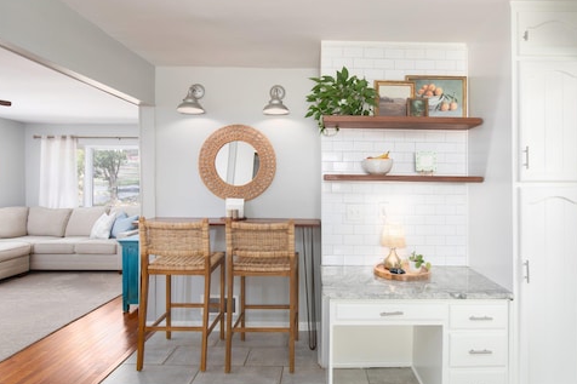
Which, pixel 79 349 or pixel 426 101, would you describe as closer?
pixel 426 101

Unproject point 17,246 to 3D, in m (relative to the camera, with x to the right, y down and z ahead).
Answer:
(-3.64, 0.73, 5.41)

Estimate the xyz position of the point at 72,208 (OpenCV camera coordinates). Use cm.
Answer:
(-345, 26, 633)

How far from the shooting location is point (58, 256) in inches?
221

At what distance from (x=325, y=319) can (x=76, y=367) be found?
6.19ft

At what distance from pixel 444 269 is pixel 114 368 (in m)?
2.52

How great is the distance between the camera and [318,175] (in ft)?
11.5

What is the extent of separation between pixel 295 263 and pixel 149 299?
1656 mm

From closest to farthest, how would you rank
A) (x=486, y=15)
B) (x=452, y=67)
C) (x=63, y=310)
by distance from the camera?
(x=486, y=15) → (x=452, y=67) → (x=63, y=310)

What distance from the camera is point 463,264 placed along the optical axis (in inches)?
106

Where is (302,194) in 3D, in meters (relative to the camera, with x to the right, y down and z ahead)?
(0.14, 0.02, 3.51)

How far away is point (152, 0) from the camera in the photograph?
2219mm

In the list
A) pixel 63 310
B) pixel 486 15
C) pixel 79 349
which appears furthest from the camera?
pixel 63 310

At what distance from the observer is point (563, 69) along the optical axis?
2.00 metres

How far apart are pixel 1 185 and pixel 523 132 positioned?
24.8 ft

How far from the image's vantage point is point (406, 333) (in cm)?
279

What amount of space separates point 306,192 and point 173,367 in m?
1.77

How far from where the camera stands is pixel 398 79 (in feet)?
8.93

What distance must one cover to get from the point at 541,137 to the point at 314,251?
204 cm

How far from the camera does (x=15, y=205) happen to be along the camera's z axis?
6.82 m

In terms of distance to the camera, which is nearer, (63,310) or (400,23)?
(400,23)

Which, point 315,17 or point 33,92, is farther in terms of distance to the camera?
point 33,92

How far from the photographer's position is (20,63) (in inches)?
142
